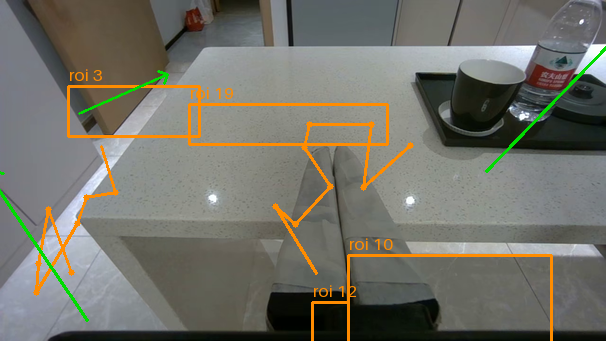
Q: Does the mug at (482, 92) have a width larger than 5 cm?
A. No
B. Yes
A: B
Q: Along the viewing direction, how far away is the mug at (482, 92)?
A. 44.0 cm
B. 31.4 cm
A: A
